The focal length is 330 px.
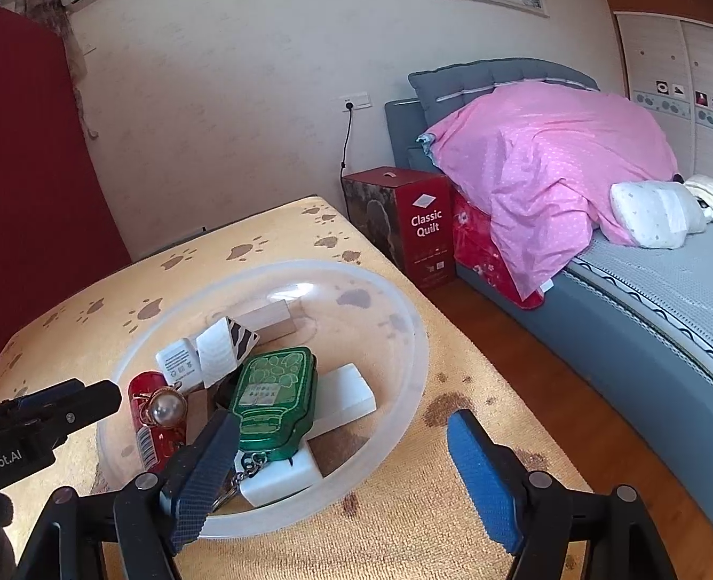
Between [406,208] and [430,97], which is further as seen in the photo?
[430,97]

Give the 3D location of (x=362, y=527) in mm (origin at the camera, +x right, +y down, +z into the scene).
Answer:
(4, 107, 121)

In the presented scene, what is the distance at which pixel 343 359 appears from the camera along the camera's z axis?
8.63 inches

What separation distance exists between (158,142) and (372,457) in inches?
68.99

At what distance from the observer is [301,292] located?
297mm

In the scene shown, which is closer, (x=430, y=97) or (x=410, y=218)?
(x=410, y=218)

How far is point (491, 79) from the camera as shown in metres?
1.475

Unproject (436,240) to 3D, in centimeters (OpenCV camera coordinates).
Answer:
(35.2, -22.3, 141.3)

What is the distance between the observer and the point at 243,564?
10.6 cm

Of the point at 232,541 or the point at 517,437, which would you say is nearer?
the point at 232,541

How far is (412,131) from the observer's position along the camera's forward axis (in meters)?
1.602

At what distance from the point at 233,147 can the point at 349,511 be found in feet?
5.537

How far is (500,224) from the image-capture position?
42.90 inches

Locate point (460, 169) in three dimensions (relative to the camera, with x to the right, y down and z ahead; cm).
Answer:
(43.9, -51.5, 128.1)

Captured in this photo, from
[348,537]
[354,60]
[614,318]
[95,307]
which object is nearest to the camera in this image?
[348,537]

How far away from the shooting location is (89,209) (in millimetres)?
1095

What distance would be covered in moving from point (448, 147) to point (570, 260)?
0.756 metres

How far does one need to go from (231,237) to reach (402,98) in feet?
5.206

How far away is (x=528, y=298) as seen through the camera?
42.20 inches

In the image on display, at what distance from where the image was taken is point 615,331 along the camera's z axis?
721 mm

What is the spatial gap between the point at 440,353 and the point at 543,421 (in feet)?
2.829

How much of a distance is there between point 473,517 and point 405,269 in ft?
4.333

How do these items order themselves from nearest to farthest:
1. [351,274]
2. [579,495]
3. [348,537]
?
1. [579,495]
2. [348,537]
3. [351,274]
